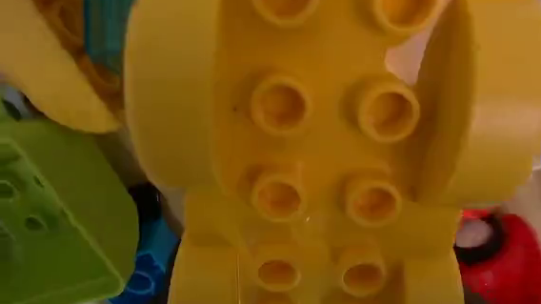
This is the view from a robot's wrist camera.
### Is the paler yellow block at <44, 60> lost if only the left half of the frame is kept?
No.

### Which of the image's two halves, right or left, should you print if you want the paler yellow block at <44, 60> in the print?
Left.

